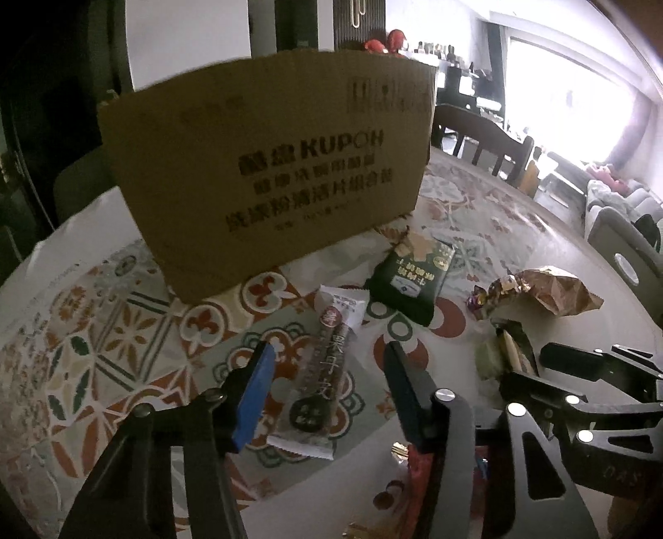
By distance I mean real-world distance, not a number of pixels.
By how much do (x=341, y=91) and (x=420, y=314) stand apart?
148 millimetres

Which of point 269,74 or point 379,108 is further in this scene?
point 379,108

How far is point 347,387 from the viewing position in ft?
0.437

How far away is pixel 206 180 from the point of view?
117 millimetres

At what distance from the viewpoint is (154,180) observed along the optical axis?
0.099 meters

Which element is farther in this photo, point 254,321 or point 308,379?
point 254,321

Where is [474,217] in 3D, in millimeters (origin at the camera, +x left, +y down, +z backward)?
(-162, -71, -243)

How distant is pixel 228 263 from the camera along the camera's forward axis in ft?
0.537

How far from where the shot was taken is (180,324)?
16.1 centimetres

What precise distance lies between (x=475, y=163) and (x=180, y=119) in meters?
0.595

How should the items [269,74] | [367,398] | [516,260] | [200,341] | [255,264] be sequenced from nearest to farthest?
[269,74]
[367,398]
[200,341]
[255,264]
[516,260]

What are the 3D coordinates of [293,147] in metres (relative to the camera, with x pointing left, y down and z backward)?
(0.020, -0.077, -0.131)

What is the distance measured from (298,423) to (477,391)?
0.346 feet

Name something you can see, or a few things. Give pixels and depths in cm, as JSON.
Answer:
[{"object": "cardboard box", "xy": [265, 174], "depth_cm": 13.4}, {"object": "long white-and-brown snack bar", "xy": [331, 365], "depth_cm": 12.7}]

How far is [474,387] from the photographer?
0.127 m

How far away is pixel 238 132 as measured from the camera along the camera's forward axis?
0.108m

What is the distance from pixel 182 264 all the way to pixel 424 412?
5.99 inches

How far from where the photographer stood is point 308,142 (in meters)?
0.133
